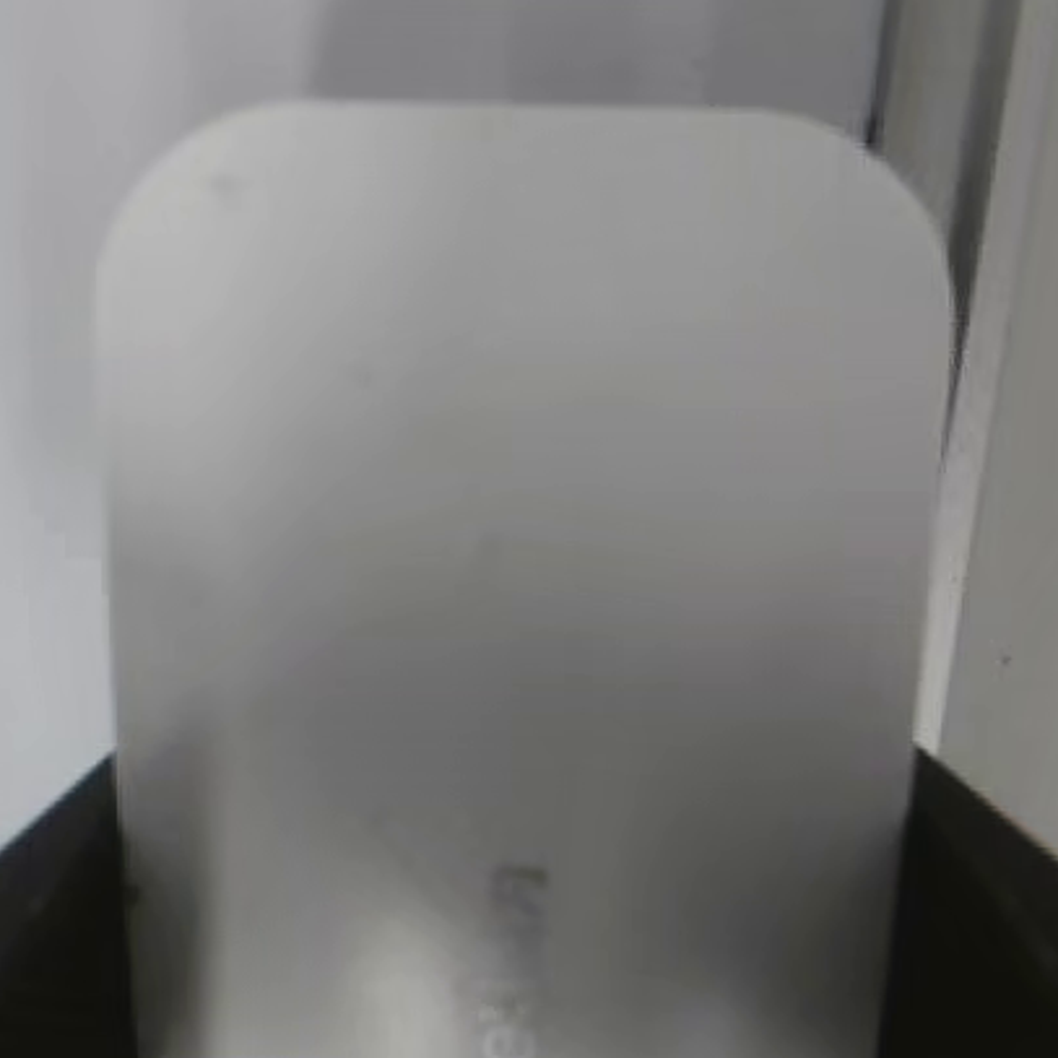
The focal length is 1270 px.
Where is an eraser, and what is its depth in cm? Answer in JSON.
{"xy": [513, 627], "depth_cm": 9.6}
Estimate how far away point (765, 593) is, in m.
0.096
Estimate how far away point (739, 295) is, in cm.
9.1
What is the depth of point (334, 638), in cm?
9.6
